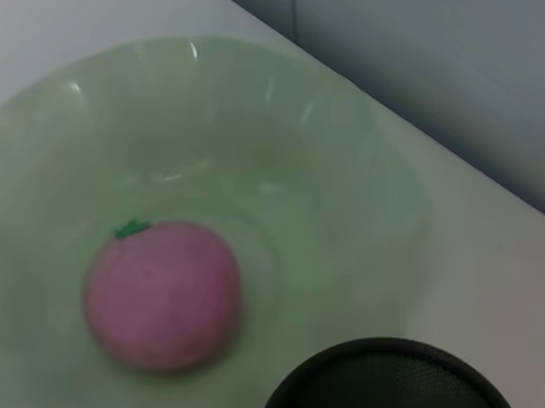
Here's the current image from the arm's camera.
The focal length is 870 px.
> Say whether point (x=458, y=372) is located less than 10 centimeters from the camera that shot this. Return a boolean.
False
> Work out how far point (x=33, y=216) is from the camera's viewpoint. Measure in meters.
0.409
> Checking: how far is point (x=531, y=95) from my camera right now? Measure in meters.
0.390
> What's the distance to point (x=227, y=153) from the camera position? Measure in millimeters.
436
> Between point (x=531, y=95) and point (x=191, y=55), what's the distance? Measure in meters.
0.159
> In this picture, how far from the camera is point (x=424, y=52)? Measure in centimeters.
43.1
